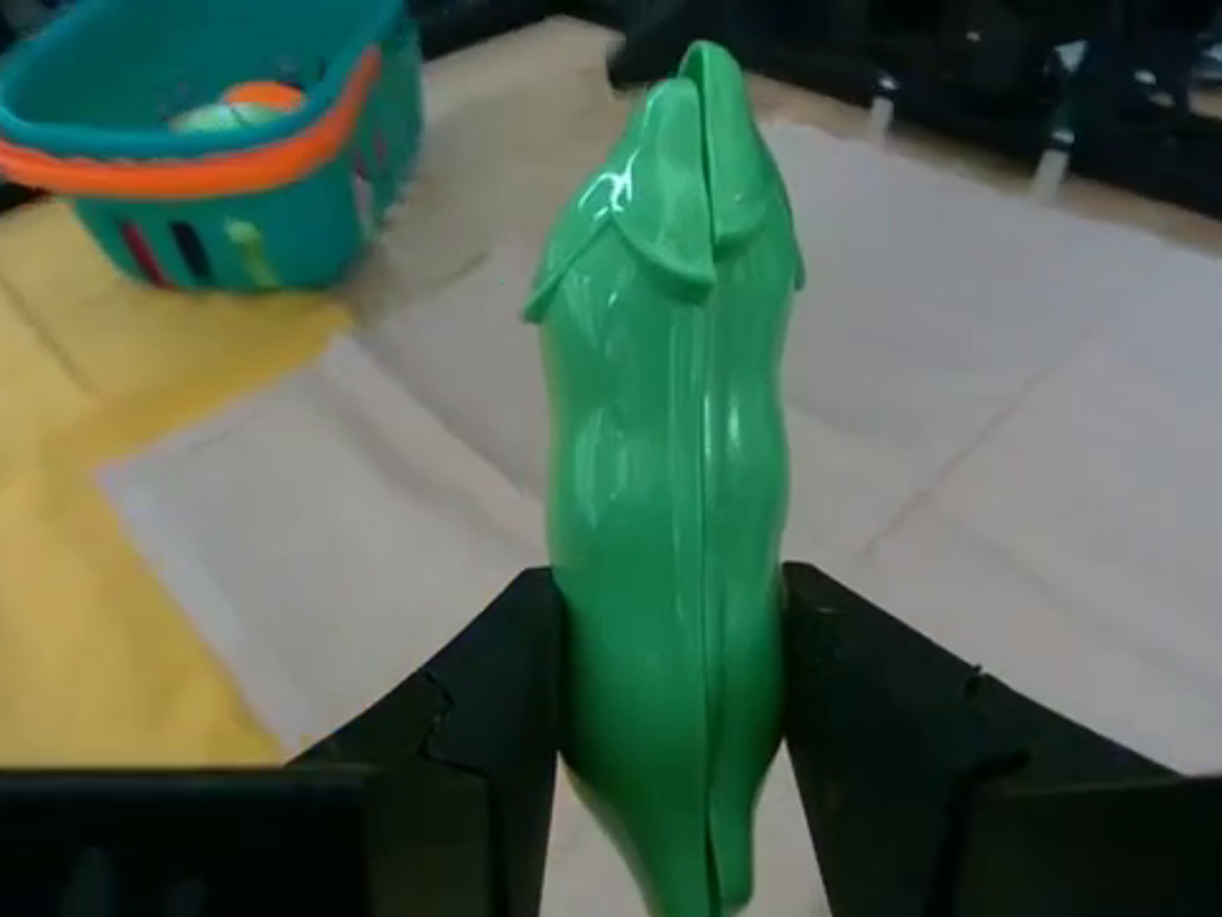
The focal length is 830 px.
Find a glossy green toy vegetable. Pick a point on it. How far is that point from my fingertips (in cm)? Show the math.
Where the fingertips would meet: pixel (649, 611), depth ≈ 11.0 cm
Glossy green toy vegetable: pixel (670, 276), depth ≈ 8.6 cm
Ahead = object depth - fingertip depth = 8.6 - 11.0 = -2.4 cm
Right of the fingertips ≈ 0.0 cm
Down from the fingertips ≈ -3.9 cm
Straight-line distance = √(ahead² + right² + down²) = √((-2.4)² + 0.0² + (-3.9)²) = 4.6 cm
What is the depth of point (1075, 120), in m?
0.446
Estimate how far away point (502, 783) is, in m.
0.064
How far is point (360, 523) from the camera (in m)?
0.299
